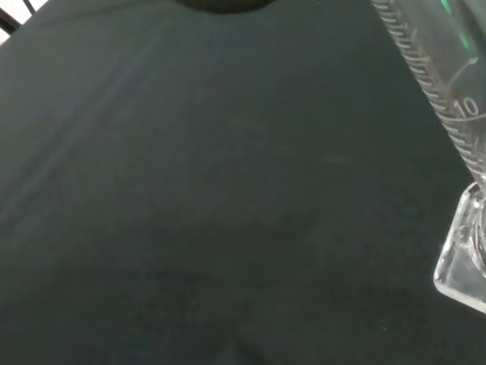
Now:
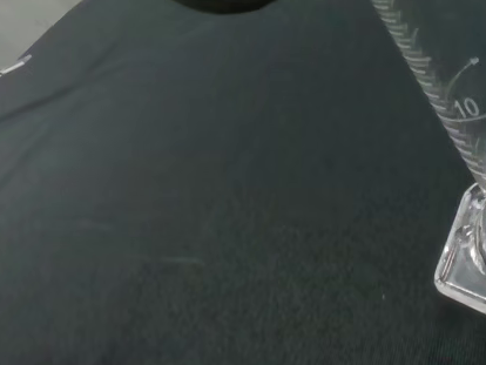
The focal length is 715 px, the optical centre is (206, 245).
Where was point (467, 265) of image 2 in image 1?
moved
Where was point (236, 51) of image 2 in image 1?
out of view
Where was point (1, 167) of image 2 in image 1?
[134, 54]
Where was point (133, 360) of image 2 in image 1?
[310, 221]
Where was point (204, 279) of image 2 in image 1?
[359, 175]
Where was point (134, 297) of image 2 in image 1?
[301, 180]
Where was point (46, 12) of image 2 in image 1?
out of view
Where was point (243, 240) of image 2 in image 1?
[387, 151]
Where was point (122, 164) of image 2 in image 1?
[264, 74]
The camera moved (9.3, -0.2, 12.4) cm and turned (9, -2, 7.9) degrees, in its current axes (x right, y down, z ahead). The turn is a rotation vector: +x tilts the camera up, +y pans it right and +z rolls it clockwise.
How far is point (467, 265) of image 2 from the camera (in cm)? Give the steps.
Match in image 1: it moved, so can't triangulate
Estimated depth ~ 18.0 cm
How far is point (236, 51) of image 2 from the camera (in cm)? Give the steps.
Match in image 1: out of view, so can't triangulate
Estimated depth ~ 43.5 cm
